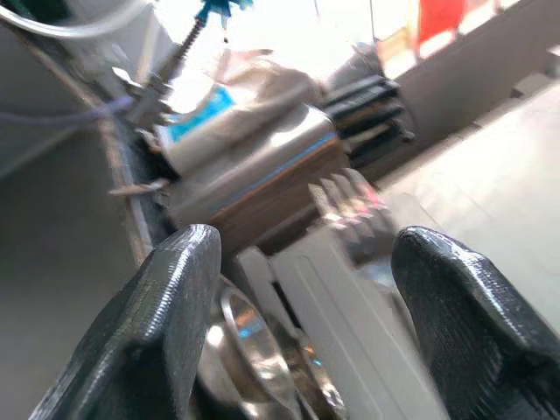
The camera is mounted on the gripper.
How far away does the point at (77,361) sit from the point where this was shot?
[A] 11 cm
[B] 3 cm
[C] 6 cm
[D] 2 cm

C

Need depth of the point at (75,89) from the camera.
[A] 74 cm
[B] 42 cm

B

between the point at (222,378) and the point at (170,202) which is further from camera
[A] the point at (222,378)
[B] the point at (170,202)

B

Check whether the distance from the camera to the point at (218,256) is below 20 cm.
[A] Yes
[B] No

A

